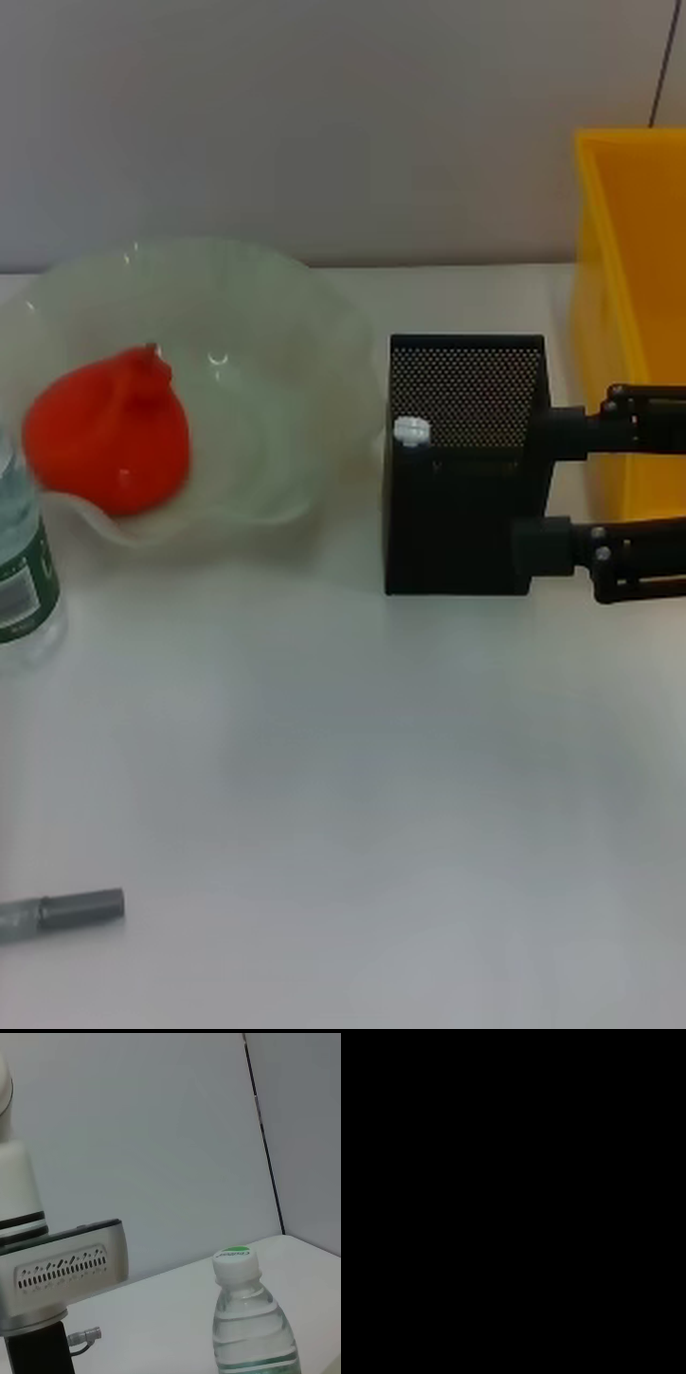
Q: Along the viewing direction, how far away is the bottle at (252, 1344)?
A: Approx. 417mm
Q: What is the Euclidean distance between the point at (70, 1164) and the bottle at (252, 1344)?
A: Approx. 478mm
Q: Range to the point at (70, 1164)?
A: Approx. 820mm
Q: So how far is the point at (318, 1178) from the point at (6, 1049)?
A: Approx. 458mm
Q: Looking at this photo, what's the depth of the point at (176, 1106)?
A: Approx. 848mm
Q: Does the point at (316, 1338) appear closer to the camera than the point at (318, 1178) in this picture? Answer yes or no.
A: Yes
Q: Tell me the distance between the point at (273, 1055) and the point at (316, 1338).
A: Approx. 387mm
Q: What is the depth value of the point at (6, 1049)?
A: Approx. 761mm
